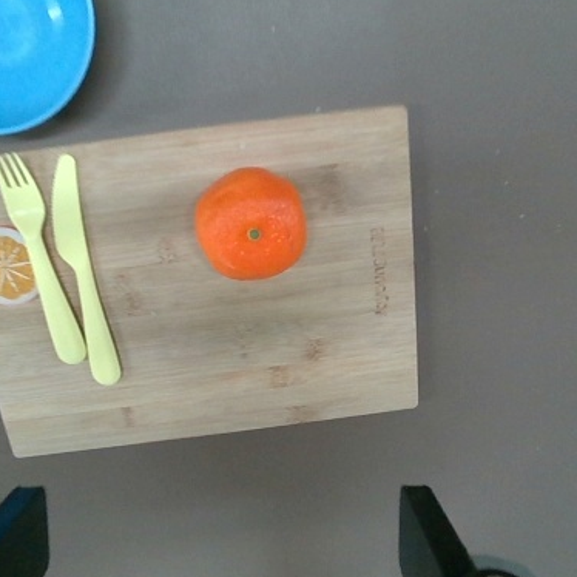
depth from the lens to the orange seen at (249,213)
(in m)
0.37
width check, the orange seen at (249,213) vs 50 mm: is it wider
Yes.
